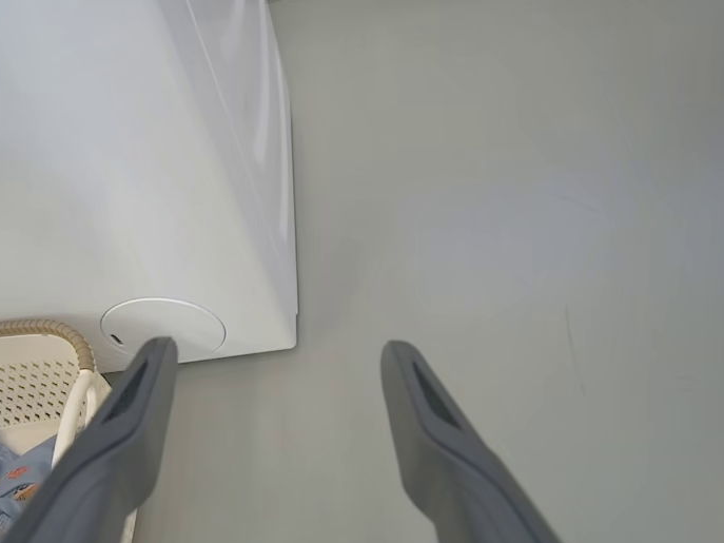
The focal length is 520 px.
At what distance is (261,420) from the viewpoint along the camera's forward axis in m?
0.440

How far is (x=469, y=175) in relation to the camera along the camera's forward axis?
57.6 cm

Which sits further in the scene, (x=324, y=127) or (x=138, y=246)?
(x=324, y=127)

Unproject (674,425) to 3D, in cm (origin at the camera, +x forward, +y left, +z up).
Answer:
(40.5, -21.9, -10.9)

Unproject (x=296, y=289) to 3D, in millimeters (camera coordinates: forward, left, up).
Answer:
(476, 60, -17)

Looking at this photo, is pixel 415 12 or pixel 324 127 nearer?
pixel 324 127

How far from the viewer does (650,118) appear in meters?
0.587

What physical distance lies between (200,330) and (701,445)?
374 millimetres

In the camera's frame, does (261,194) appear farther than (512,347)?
No

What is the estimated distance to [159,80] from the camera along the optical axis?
23.9cm

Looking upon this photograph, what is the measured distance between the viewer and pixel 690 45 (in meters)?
0.645

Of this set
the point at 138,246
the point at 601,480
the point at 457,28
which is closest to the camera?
the point at 138,246

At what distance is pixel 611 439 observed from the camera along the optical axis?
0.405m

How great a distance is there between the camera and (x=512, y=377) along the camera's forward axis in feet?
1.445

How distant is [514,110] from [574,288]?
245mm

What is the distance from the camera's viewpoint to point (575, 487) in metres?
0.387

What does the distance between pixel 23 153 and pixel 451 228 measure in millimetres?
393

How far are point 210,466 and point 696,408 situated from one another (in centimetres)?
36.9

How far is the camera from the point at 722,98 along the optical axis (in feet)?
1.940

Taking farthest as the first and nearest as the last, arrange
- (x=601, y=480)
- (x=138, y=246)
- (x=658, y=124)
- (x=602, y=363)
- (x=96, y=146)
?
(x=658, y=124)
(x=602, y=363)
(x=601, y=480)
(x=138, y=246)
(x=96, y=146)

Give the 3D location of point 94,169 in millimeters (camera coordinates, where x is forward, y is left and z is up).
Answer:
(274, 153, 60)

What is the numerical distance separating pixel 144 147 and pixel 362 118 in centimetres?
42.4

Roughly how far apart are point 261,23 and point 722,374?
49.6 centimetres
